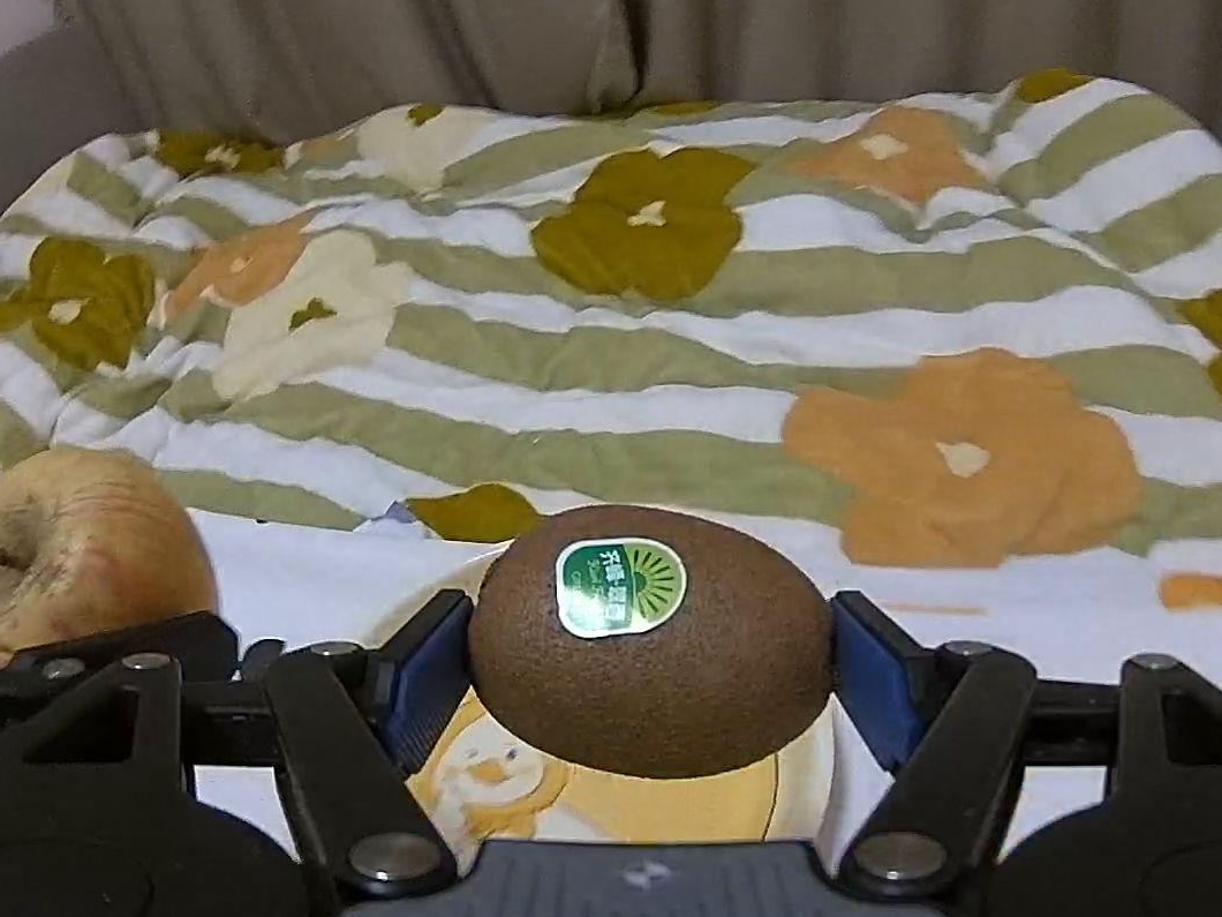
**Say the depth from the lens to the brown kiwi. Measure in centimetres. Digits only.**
11.7

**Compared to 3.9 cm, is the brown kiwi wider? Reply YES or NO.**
YES

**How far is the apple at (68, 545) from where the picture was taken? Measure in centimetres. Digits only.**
14.3

